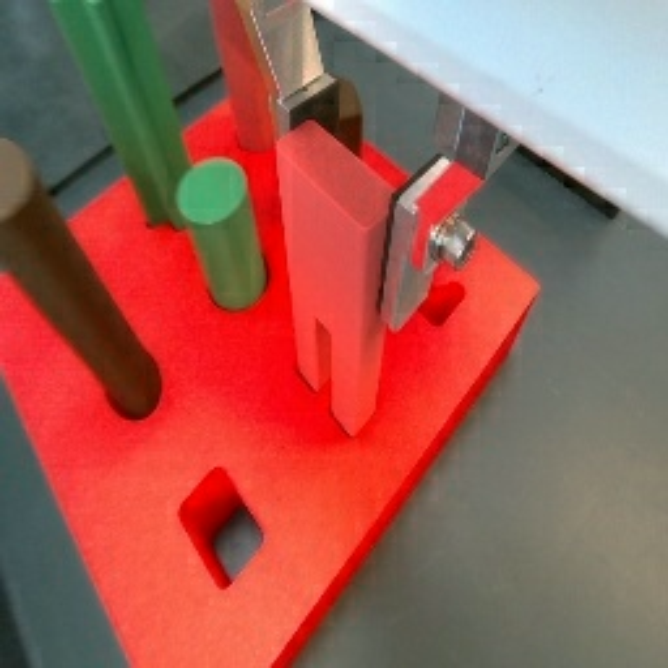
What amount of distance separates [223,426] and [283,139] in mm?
110

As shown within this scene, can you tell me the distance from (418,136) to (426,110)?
1.11 inches

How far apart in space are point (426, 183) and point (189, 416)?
14.4cm

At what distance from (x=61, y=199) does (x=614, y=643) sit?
0.43m

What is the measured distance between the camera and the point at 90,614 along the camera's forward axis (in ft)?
0.69

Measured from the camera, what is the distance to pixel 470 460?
23.4cm

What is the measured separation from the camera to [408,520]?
0.22 meters

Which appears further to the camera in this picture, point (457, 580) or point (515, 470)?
point (515, 470)

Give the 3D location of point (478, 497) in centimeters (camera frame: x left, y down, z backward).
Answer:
(-8.4, 6.7, -22.5)

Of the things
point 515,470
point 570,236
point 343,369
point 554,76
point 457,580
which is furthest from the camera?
point 570,236

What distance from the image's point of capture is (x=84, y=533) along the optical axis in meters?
0.18

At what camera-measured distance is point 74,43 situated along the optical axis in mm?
178

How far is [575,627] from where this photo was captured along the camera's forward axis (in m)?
0.20

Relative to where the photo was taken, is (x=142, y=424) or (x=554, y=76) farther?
(x=142, y=424)

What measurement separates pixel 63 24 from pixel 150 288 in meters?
0.10

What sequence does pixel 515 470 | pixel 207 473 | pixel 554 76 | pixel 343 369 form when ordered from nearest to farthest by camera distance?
pixel 554 76 → pixel 343 369 → pixel 207 473 → pixel 515 470

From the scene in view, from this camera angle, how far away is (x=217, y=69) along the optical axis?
0.39 metres

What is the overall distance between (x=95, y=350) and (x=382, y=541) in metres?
0.16

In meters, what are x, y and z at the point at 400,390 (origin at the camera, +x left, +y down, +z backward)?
(-0.036, 0.019, -0.198)

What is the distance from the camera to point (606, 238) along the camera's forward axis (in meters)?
0.29

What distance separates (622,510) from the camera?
0.715 ft

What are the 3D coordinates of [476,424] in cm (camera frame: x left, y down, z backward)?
(-8.9, 3.9, -24.2)

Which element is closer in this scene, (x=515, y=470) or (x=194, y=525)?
(x=194, y=525)
